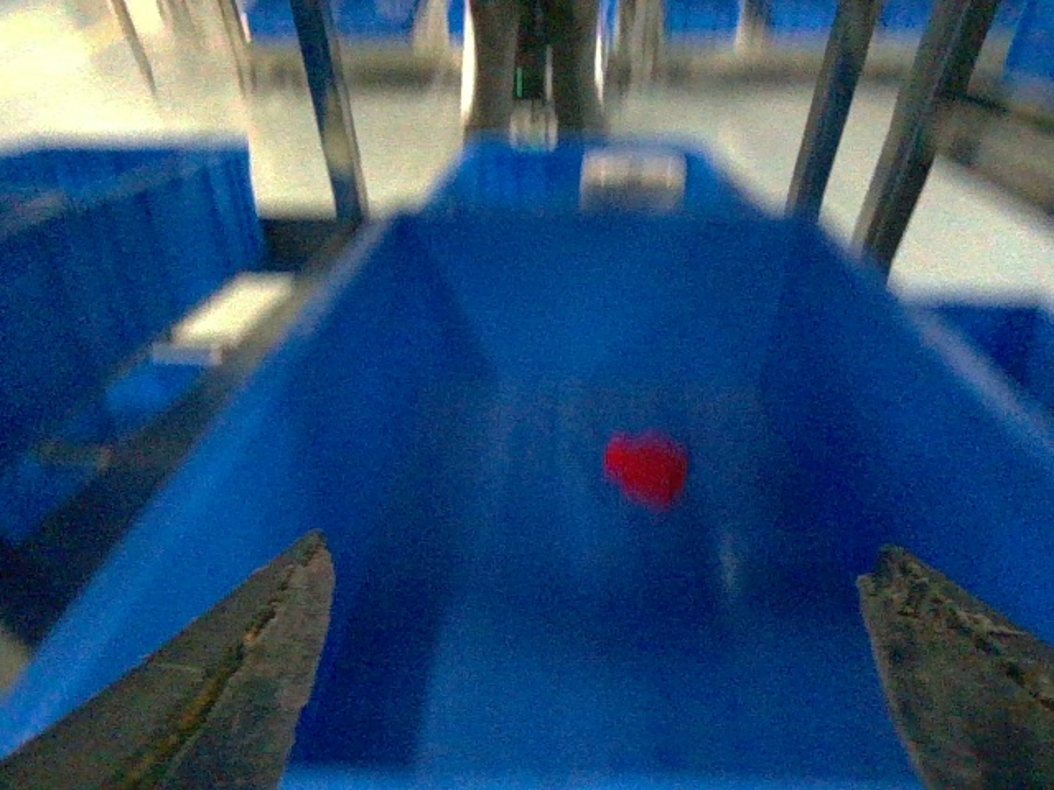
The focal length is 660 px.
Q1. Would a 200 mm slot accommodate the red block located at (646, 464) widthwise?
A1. Yes

